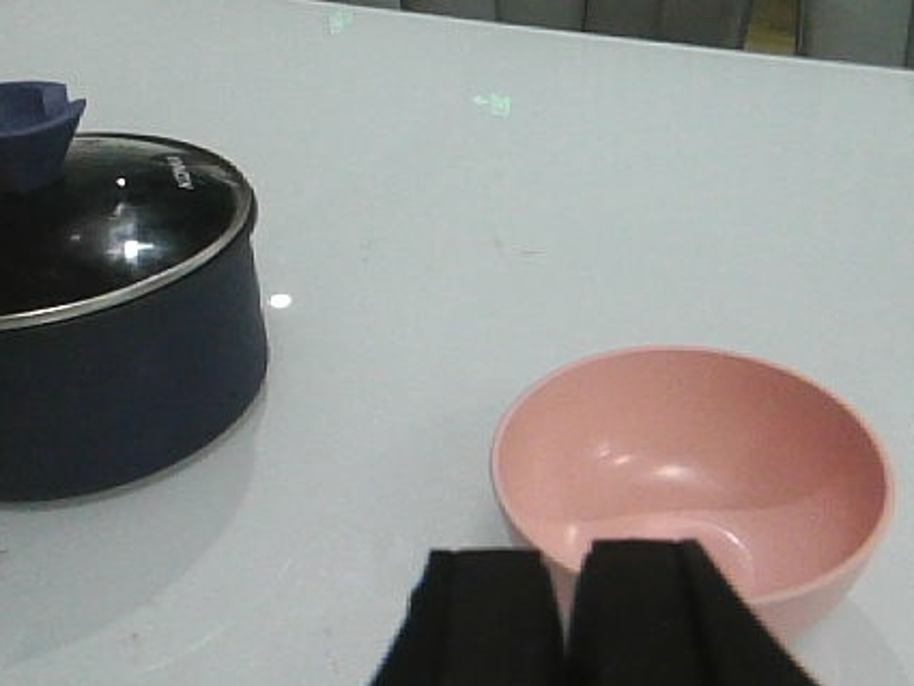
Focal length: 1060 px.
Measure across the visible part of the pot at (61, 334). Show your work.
True size ~ 12.3 cm
Edges: (45, 186), (72, 494)
Size in pixels = sqrt((72 - 45)**2 + (494 - 186)**2) = 309 px
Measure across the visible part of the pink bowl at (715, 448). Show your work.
True size ~ 13.1 cm
Edges: (494, 454), (889, 514)
Size in pixels = sqrt((889 - 494)**2 + (514 - 454)**2) = 400 px
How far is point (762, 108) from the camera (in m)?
0.774
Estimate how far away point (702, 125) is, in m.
0.749
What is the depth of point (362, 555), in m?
0.400
